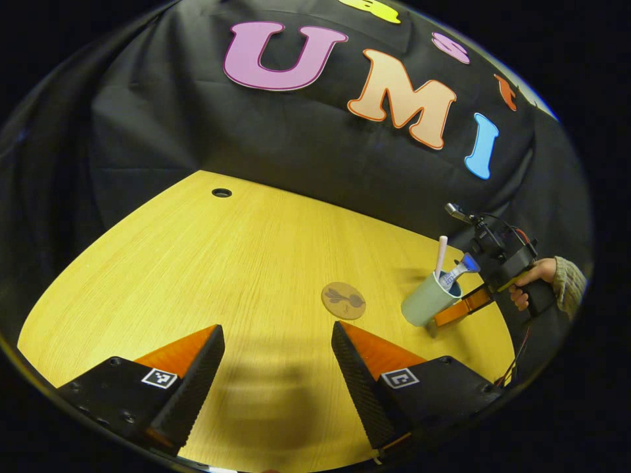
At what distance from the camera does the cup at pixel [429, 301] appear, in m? 0.322
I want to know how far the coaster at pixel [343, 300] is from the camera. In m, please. 0.334
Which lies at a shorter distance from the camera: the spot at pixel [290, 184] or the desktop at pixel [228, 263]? desktop at pixel [228, 263]
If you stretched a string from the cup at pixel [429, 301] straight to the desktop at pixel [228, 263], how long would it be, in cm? 35.5
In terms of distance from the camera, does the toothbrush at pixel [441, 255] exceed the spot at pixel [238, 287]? yep
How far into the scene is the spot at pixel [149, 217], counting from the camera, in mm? 308
